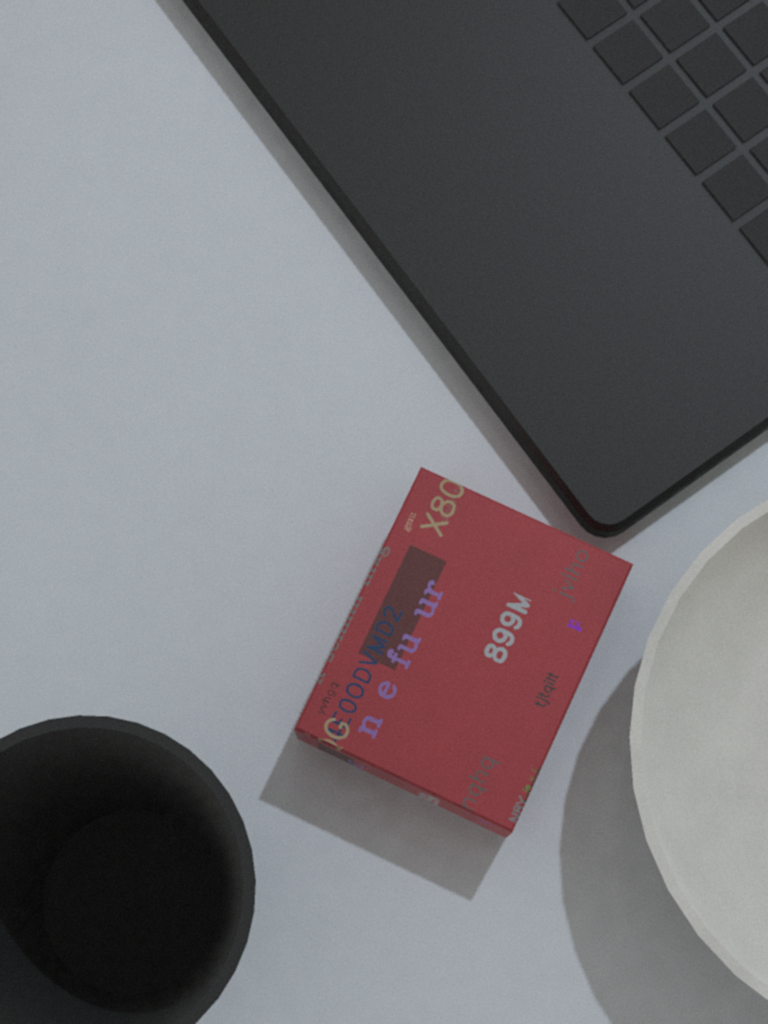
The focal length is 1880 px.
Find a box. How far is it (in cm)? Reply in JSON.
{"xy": [463, 652], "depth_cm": 54.4}
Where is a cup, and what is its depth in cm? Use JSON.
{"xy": [116, 876], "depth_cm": 55.1}
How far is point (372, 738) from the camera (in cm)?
53.8
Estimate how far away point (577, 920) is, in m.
0.553
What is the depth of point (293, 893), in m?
0.554
